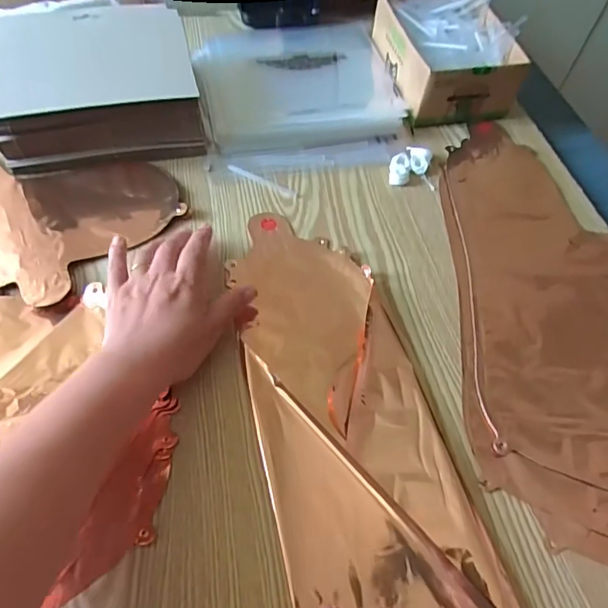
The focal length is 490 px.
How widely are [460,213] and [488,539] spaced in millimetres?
313

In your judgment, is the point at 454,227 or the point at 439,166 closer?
the point at 454,227

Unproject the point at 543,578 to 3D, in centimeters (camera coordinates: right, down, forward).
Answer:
(15.9, 18.2, 32.3)

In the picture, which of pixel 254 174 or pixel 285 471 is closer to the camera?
pixel 285 471

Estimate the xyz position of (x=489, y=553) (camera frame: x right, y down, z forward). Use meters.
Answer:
(0.123, 0.165, 0.324)

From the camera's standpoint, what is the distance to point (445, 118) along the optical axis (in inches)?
23.13

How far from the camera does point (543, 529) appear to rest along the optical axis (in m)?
0.340

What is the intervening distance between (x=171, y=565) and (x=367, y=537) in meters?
0.128

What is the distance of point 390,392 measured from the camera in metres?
0.383

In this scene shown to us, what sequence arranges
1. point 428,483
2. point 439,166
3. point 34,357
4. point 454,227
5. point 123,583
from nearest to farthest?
point 123,583 < point 428,483 < point 34,357 < point 454,227 < point 439,166

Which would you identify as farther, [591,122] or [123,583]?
[591,122]

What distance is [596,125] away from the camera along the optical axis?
46.20 inches

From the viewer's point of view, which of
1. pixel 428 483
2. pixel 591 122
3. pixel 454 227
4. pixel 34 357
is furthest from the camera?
pixel 591 122

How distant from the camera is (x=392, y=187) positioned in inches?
20.80

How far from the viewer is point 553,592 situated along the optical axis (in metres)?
0.319

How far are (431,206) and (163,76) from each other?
305mm

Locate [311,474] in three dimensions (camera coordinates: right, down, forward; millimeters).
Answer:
(5, 121, 346)

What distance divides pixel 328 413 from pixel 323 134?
0.345 metres

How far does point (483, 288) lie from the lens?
45.5cm

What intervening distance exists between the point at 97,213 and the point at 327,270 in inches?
9.09

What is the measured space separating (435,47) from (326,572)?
547 millimetres

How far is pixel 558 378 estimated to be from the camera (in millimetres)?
401

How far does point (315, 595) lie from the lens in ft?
1.009
